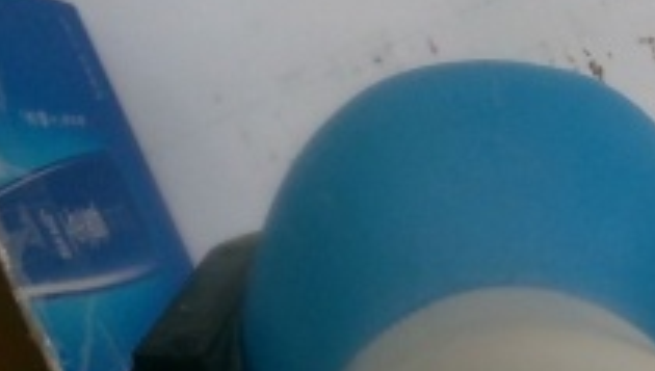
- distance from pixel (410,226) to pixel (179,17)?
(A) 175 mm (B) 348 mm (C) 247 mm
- B
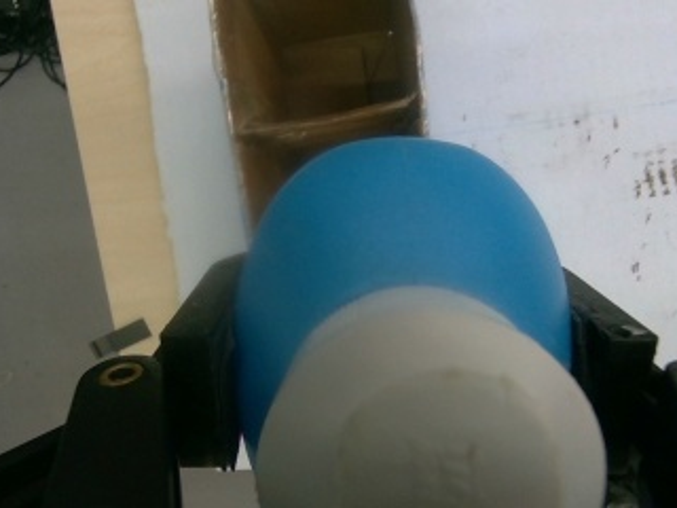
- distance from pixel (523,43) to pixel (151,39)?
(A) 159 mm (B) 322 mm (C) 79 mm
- B
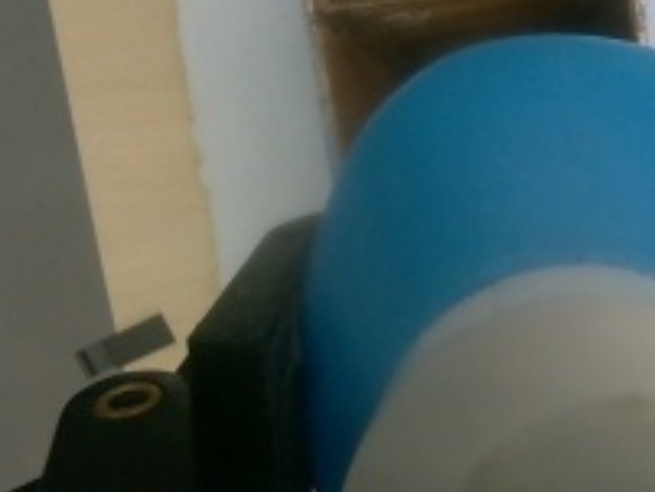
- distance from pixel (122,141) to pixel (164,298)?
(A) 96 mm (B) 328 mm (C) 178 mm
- A
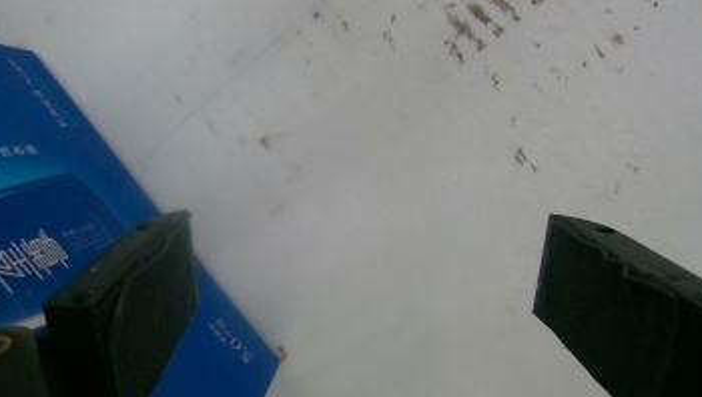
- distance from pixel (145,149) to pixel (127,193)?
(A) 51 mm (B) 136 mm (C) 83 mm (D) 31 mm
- D
